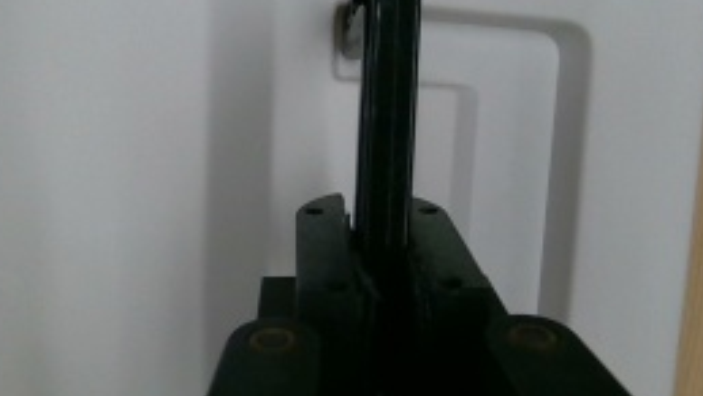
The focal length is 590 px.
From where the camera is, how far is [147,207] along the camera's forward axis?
0.230 m

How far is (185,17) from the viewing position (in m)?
0.223

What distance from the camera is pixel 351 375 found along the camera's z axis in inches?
3.10

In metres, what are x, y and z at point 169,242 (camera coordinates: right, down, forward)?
(-0.073, 0.018, 0.233)

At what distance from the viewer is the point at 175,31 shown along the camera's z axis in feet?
0.730

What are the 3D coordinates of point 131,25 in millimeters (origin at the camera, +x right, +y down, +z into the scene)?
(-84, -65, 219)

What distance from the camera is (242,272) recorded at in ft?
0.790

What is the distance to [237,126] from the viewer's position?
23.2 cm

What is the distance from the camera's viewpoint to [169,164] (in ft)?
0.751

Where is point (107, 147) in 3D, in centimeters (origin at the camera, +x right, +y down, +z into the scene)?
(-9.5, -1.9, 22.3)

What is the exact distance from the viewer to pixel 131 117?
22.4 cm

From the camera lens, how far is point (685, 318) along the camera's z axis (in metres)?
0.330
